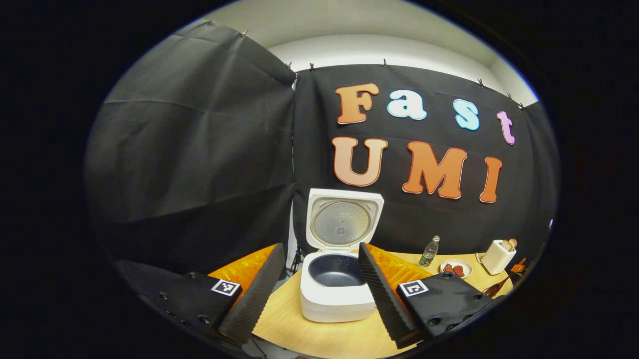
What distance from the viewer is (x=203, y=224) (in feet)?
1.583

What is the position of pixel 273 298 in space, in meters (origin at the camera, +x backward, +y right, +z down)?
(-0.383, -0.158, 0.450)

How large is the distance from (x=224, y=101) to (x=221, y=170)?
1.125ft

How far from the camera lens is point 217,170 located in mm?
540

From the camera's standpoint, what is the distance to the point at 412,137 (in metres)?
0.750

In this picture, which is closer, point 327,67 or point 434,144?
point 434,144

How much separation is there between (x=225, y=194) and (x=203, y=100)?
0.455 m

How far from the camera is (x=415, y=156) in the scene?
0.748 meters

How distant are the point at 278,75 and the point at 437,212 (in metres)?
1.372

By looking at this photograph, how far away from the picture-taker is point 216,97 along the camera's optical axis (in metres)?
0.465

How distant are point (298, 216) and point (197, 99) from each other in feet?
3.365

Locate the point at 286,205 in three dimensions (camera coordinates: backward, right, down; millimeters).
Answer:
(-1045, -228, 182)

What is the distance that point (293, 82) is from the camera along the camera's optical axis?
987 mm

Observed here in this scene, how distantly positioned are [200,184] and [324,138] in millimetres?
782

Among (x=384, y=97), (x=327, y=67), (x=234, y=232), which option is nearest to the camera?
(x=234, y=232)

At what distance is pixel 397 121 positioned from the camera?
777mm

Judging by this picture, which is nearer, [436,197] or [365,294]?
[365,294]

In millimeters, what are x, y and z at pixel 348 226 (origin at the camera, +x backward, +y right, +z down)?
(-505, 95, 167)

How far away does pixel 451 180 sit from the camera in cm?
66.4

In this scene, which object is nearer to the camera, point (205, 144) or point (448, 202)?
point (205, 144)

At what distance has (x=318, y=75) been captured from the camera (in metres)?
0.940

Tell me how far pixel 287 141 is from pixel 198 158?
0.634 meters

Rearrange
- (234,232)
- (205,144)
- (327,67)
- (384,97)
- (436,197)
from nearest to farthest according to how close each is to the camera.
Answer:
(205,144) < (234,232) < (436,197) < (384,97) < (327,67)
